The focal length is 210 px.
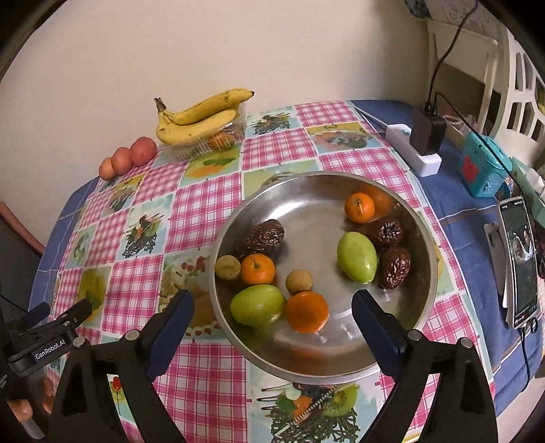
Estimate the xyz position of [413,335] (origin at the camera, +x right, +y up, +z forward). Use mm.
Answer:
(56, -40, 61)

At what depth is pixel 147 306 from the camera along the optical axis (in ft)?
0.773

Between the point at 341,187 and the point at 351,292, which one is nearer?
the point at 351,292

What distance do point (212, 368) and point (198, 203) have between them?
0.778 ft

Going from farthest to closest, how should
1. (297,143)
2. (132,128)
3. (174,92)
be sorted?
1. (132,128)
2. (174,92)
3. (297,143)

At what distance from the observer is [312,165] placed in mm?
302

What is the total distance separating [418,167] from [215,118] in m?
0.372

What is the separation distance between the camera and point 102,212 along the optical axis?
387 millimetres

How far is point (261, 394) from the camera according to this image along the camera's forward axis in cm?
15.5

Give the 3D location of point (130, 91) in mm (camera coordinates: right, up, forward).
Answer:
(-378, 384, 363)

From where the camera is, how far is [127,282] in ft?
0.863

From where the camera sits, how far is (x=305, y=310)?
0.557 ft

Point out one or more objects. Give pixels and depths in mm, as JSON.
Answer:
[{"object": "steel bowl", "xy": [422, 273], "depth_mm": 166}]

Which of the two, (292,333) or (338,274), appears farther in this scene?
(338,274)

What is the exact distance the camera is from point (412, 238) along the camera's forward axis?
0.626 feet

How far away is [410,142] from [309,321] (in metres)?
0.311

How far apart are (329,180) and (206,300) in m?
0.210

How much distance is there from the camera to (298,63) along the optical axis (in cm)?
36.5
